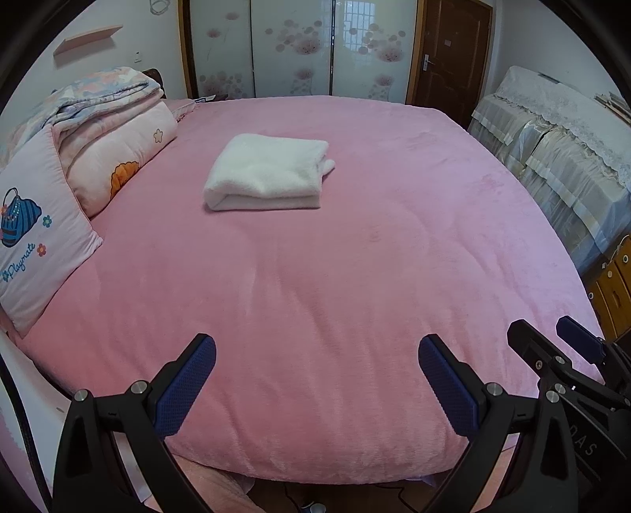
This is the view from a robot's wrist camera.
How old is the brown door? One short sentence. The photo can't show how old the door is.
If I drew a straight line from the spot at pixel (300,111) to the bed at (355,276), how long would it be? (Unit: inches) distance from the spot at pixel (300,111) to the bed at (355,276) is roughly 40.2 inches
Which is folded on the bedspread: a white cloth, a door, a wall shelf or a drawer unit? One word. Cloth
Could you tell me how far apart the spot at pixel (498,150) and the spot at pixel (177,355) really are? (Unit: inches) The spot at pixel (498,150) and the spot at pixel (177,355) are 77.0 inches apart.
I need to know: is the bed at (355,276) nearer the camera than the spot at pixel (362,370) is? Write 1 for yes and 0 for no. 0
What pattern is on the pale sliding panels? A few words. Flowers
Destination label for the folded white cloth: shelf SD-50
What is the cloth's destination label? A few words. Shelf SD-50
